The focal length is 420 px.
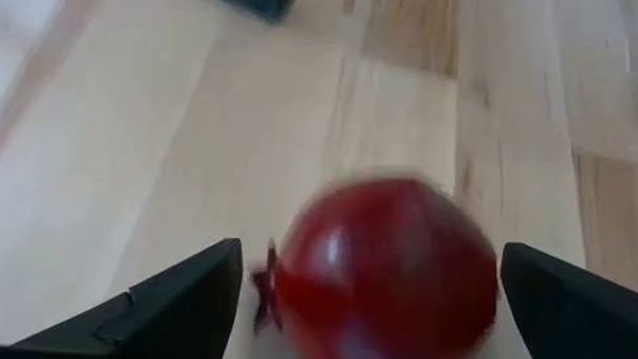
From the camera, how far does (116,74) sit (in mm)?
145

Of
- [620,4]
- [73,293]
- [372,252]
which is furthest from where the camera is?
[620,4]

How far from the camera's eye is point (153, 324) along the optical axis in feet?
0.214

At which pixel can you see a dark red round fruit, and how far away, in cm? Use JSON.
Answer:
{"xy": [389, 281], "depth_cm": 7.4}

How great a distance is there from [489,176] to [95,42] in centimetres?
14.3

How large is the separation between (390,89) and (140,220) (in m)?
0.095

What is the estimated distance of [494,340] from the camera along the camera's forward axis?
113mm

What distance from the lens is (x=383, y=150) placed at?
14.1 centimetres

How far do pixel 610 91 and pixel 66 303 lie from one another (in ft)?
0.669

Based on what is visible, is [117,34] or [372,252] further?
[117,34]

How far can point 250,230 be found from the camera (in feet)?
0.400

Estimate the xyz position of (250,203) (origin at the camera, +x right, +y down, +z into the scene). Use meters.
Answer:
(-0.020, 0.007, 0.126)

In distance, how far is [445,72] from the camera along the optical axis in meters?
0.162

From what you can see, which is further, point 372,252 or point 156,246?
point 156,246

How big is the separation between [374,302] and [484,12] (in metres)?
0.157

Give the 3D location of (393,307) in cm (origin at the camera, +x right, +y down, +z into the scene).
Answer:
(1.3, 2.3, 7.3)

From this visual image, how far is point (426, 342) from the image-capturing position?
0.244 feet

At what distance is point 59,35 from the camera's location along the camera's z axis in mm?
150
